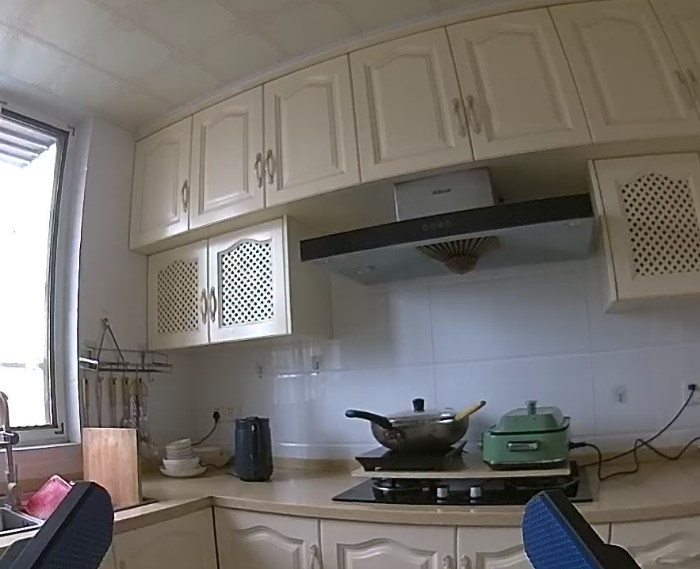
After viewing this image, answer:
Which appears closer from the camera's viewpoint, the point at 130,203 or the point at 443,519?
the point at 443,519

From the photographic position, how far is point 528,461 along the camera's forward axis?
4.167 feet

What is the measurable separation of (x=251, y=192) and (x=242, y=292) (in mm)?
394

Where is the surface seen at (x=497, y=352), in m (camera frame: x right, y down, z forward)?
(0.541, 0.238, 1.793)

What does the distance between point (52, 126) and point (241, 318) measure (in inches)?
52.27

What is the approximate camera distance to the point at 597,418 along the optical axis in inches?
62.67

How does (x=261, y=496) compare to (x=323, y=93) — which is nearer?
(x=261, y=496)

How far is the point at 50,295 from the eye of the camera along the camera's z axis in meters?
1.88

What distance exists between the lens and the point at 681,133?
4.233ft

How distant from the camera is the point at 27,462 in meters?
1.34

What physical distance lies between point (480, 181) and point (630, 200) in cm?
50.0

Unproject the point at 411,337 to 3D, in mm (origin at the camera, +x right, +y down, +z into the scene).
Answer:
(235, 203, 1938)

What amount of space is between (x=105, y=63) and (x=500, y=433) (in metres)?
2.03

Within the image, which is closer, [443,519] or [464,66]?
[443,519]

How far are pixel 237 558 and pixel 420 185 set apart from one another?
138.9 cm

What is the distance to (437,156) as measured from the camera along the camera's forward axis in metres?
1.63

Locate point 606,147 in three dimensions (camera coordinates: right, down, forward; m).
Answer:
(0.812, -0.453, 1.424)

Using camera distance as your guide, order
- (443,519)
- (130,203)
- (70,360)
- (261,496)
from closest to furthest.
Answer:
(443,519) < (261,496) < (70,360) < (130,203)

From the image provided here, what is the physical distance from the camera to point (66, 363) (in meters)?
1.78

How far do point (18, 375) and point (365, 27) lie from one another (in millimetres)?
1927

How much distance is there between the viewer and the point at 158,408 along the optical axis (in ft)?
6.66

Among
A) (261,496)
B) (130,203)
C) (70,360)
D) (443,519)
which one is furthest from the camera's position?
(130,203)

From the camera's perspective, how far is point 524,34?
158.5 centimetres
